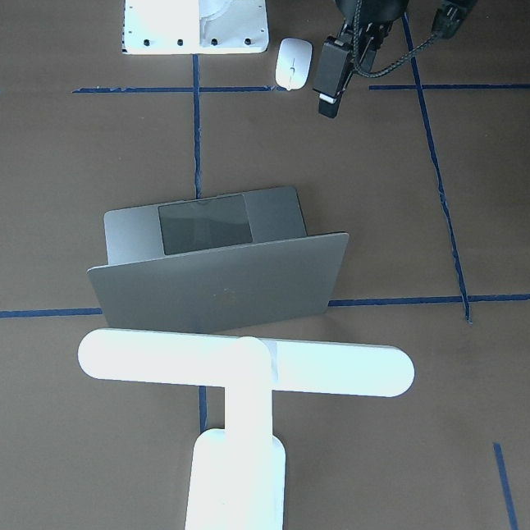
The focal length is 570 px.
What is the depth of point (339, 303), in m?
0.845
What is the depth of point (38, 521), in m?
0.715
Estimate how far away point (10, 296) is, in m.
0.832
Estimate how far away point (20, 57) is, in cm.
101.0
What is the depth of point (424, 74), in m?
1.032
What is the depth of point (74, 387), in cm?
78.2
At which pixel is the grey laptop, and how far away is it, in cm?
(237, 262), 66.4 cm
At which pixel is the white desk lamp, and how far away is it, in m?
(237, 475), 0.422 m
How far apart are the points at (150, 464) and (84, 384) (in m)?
0.140
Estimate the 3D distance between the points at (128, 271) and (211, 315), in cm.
16.2
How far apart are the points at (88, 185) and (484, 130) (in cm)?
68.4
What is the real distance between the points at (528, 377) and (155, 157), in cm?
65.9
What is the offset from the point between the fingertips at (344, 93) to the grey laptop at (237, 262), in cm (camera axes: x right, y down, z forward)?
-12.4, 19.6, 0.6
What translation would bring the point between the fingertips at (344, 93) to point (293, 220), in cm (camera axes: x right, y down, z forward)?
-3.7, 14.0, 23.0
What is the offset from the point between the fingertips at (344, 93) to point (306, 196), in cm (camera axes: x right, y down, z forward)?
-1.2, 10.0, 26.2
